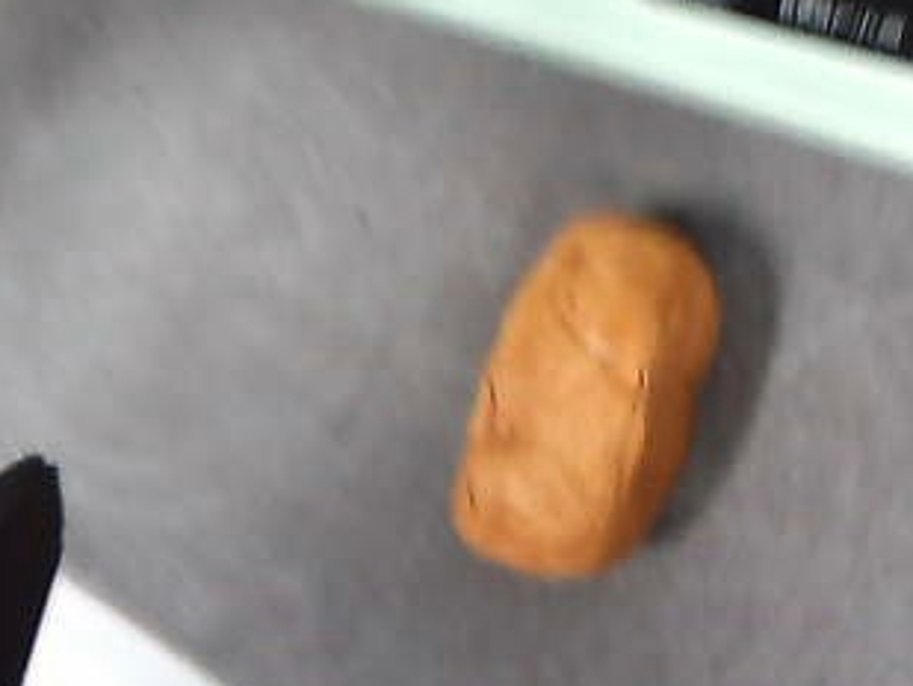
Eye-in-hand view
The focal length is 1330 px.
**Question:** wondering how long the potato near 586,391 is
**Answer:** I'd say 9.3 cm.

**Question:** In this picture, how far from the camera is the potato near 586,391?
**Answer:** About 31.6 cm from the camera.

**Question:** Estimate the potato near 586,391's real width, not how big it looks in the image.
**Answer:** Somewhere near 5.5 cm.

